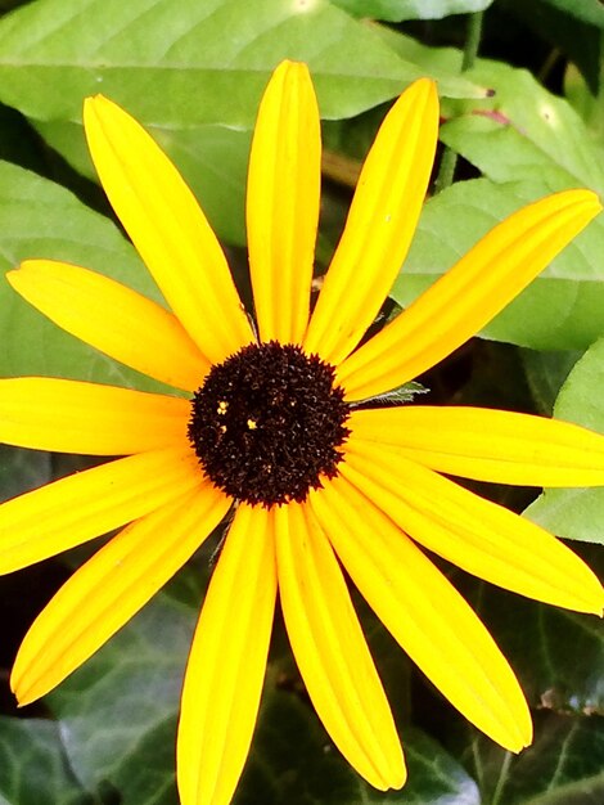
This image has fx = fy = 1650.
### Checking: how far is the yellow petal at pixel x=333, y=650 from my camera right now?
Estimated at 15.9 cm.

### Is the flower disc floret at pixel x=269, y=423 less than 40 cm away from where the picture was taken?
yep

### Camera-to-point x=249, y=387 range?
16.2 cm.

